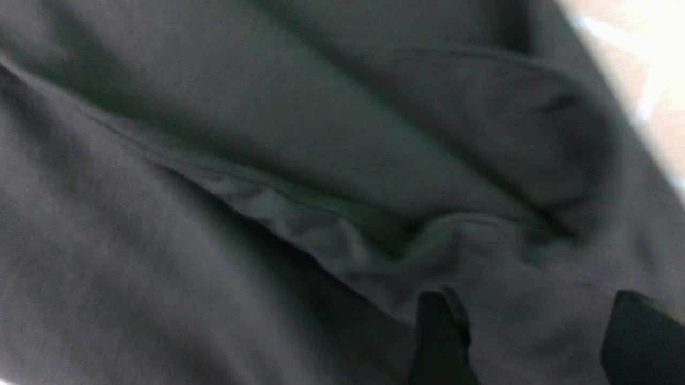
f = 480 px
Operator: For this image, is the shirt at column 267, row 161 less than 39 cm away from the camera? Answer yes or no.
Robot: Yes
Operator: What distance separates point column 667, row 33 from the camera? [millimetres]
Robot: Around 184 mm
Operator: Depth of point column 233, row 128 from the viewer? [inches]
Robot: Around 7.0 in
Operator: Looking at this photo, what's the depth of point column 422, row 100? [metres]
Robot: Around 0.181 m
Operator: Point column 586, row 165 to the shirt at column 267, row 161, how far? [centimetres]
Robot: Around 11.7 cm
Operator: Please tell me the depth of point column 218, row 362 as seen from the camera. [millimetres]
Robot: Around 181 mm
